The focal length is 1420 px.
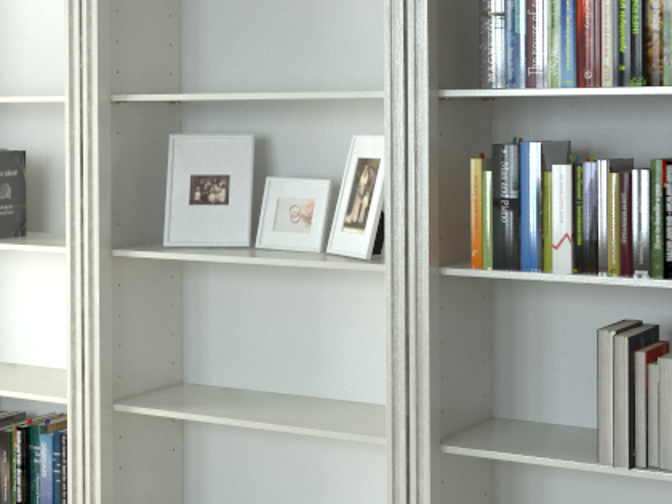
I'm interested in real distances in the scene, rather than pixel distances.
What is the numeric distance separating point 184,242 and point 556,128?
1037 millimetres

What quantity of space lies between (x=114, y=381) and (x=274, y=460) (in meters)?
0.49

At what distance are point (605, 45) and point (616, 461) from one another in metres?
0.90

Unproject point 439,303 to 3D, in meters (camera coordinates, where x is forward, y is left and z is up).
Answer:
(3.32, -0.24, -0.12)

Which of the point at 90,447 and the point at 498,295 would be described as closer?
the point at 498,295

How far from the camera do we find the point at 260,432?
13.1 feet

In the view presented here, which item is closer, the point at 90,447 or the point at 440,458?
the point at 440,458

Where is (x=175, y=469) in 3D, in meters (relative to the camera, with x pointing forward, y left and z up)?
(4.10, 0.45, -0.61)

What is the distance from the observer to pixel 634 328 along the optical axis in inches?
124

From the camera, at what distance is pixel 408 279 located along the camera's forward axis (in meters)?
3.28

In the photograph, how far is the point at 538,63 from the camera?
3.13 meters

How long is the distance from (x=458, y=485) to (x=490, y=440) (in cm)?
17

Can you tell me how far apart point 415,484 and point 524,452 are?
26 centimetres

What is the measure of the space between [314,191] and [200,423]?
0.82 m

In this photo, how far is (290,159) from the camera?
12.6 ft

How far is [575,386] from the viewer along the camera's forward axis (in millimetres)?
3474

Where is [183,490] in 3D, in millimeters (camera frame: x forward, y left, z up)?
(4134, 433, -674)

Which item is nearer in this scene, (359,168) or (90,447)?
(359,168)

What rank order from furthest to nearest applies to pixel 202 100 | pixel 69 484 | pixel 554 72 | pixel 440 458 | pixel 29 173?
pixel 29 173
pixel 69 484
pixel 202 100
pixel 440 458
pixel 554 72

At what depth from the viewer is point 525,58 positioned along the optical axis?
10.3 ft

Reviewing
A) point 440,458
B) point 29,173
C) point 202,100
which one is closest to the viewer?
point 440,458

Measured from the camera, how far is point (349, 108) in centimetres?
374

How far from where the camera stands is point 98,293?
12.3 ft
